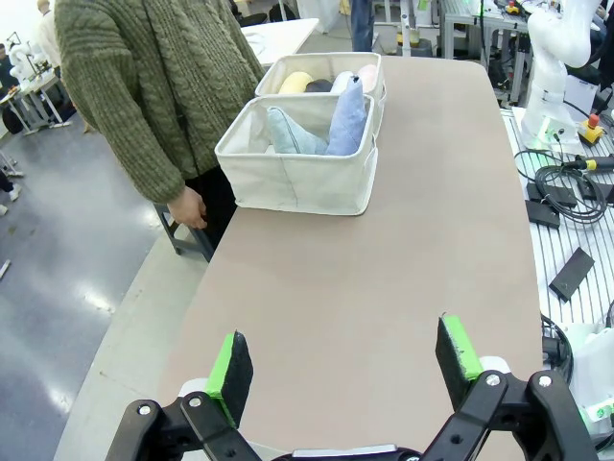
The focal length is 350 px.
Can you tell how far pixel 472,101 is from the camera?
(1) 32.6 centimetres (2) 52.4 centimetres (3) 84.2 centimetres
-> (3)
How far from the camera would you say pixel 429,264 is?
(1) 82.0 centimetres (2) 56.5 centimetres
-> (2)
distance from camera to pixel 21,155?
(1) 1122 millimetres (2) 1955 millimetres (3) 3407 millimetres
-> (3)
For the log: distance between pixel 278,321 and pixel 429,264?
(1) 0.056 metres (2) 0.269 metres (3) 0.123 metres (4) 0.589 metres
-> (2)
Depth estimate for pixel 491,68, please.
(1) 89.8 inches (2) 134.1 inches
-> (1)
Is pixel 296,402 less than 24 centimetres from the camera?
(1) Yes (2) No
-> (2)
